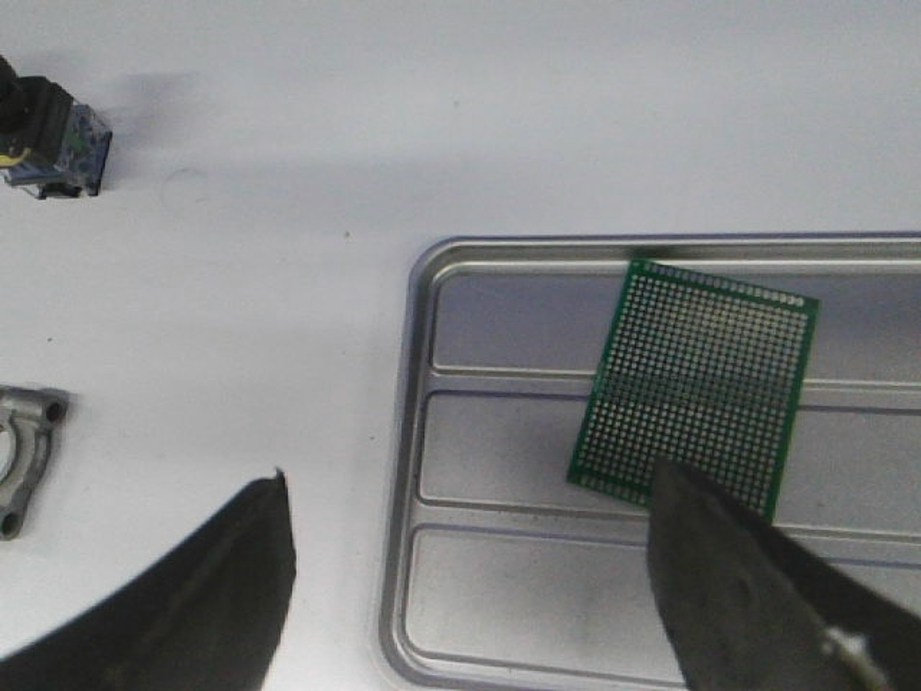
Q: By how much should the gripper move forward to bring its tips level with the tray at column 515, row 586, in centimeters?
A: 8.0 cm.
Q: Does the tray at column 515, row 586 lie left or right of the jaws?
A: Right.
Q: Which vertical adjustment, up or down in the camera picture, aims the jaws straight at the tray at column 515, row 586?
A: Down.
